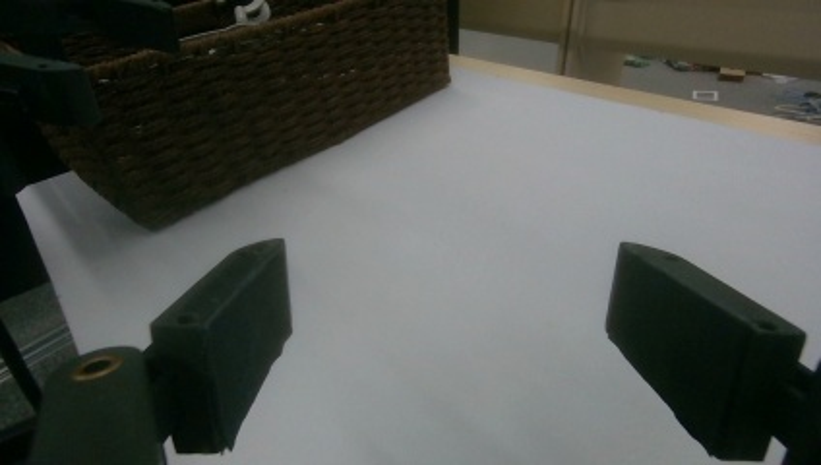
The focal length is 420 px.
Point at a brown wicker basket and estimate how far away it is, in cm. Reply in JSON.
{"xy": [221, 111], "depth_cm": 33.8}
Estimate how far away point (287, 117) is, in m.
0.380
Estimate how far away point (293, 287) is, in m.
0.273
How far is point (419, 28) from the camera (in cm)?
45.4
